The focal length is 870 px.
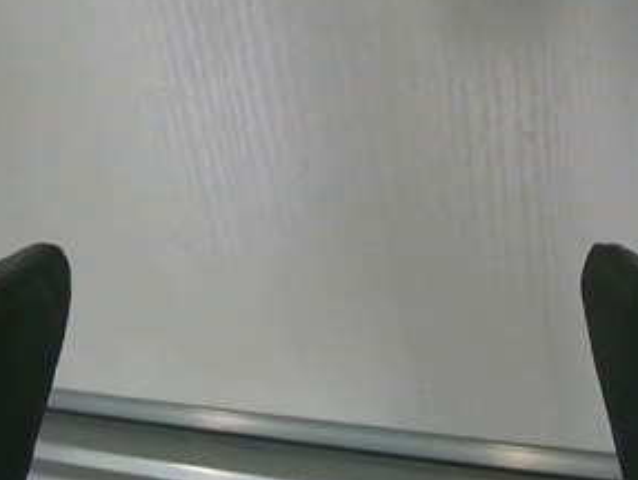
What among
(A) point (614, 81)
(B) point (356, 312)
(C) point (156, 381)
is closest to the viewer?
(A) point (614, 81)

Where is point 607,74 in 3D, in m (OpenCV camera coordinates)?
(0.084, -0.048, 0.246)

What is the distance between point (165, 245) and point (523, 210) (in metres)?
0.138

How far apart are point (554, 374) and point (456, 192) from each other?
2.79 inches

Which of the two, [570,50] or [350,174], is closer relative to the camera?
[570,50]

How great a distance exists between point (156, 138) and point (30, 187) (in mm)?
68

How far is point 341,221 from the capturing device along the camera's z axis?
302 millimetres

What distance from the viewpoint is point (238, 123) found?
0.301 metres

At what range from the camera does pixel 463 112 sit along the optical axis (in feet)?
0.879

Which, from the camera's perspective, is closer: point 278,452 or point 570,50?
point 570,50

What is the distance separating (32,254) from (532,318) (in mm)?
193

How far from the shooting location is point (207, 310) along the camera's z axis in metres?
0.342

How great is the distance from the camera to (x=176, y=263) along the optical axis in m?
0.338

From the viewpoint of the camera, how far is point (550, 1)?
0.798ft

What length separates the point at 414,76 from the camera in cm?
26.9

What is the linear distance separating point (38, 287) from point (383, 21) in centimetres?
16.2

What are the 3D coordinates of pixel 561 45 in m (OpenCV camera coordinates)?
(0.071, -0.057, 0.248)

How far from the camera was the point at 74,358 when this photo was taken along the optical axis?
1.254 ft

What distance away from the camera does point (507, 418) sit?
31.0cm

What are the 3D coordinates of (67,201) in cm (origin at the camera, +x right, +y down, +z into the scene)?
(-9.9, -1.6, 34.6)

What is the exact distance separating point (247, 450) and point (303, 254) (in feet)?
0.319

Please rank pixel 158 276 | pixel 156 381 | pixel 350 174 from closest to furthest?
pixel 350 174 < pixel 158 276 < pixel 156 381

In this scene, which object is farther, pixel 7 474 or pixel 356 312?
pixel 356 312
